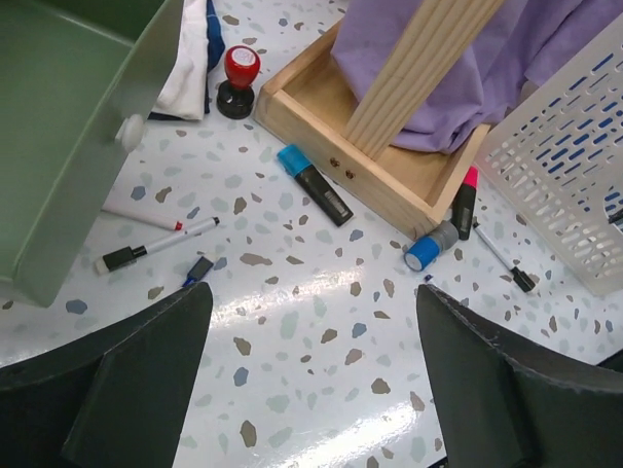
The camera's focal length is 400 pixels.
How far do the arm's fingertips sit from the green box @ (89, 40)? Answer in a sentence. It's 236 mm.
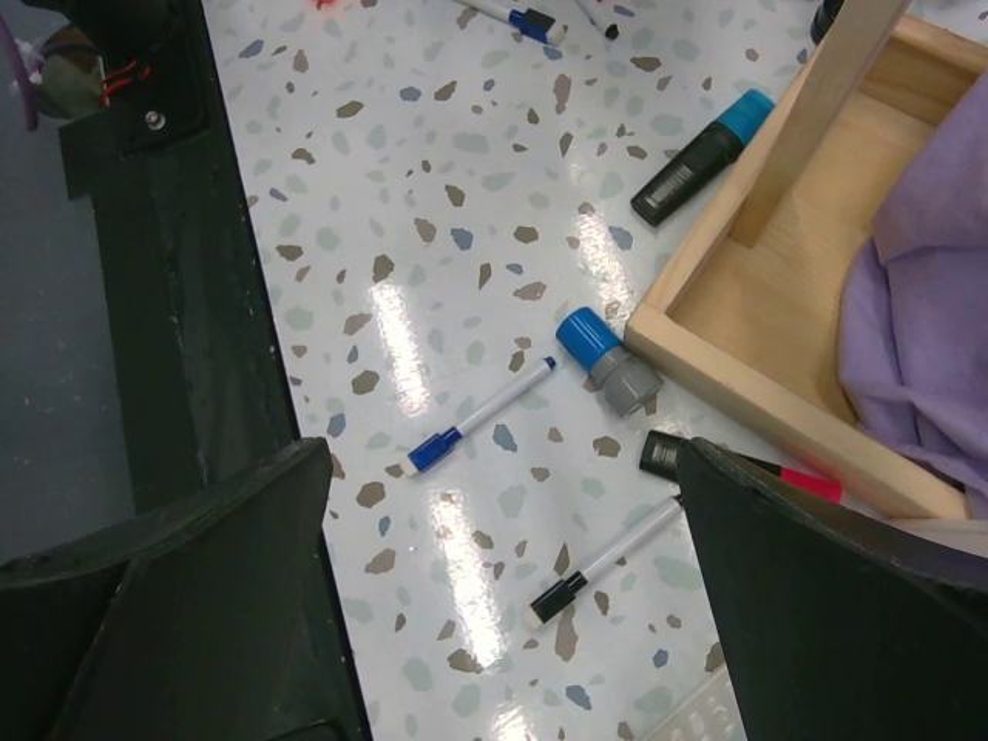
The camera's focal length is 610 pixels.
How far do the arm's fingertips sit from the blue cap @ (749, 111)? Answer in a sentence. It's 328 mm.
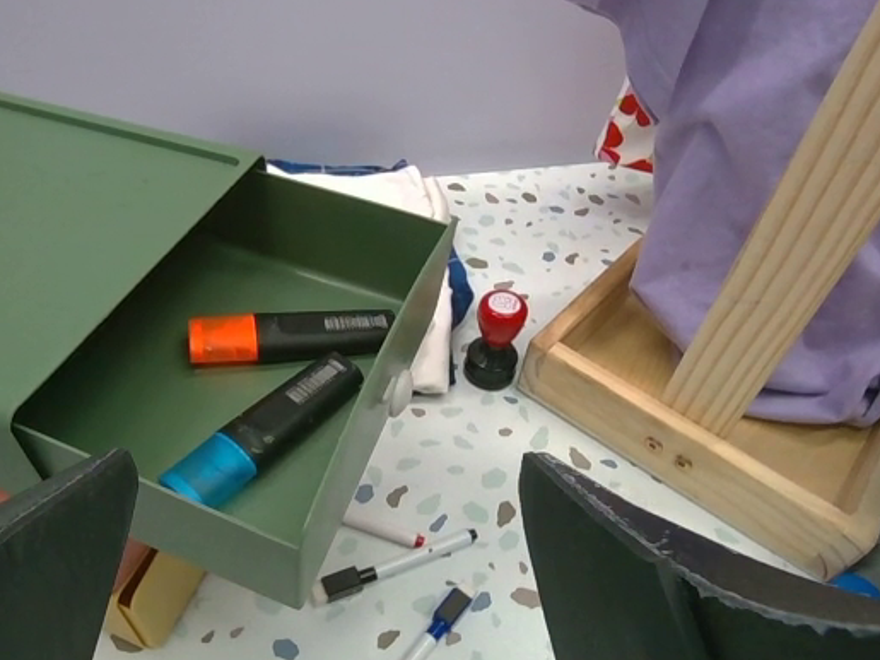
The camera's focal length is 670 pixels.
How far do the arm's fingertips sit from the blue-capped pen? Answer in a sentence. It's 283 mm.
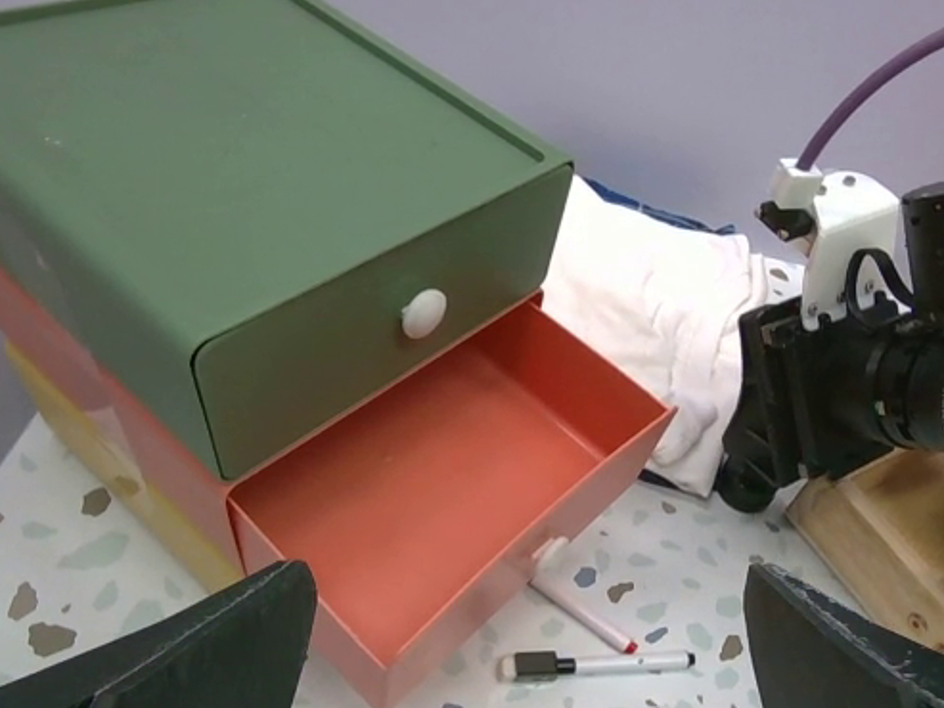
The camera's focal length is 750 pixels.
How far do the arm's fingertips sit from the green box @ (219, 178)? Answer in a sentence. It's 207 mm.
